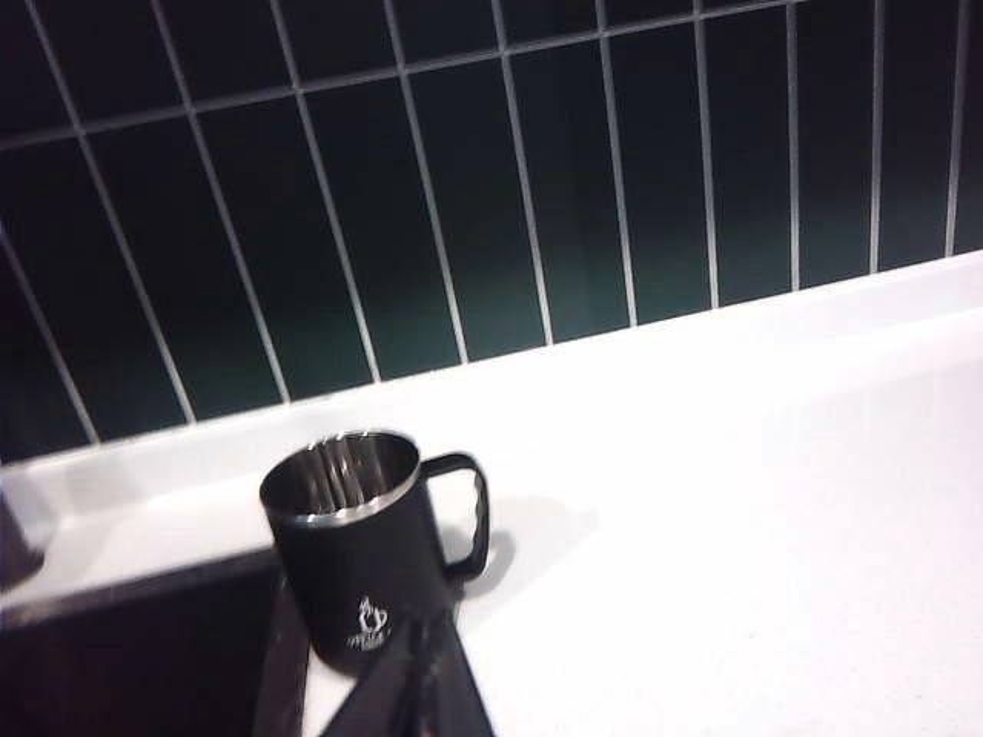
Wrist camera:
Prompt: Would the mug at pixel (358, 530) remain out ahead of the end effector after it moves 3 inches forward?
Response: yes

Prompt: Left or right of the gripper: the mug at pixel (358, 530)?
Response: left

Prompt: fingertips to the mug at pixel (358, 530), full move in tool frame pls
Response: left by 2.4 inches, down by 6.2 inches, forward by 7.0 inches

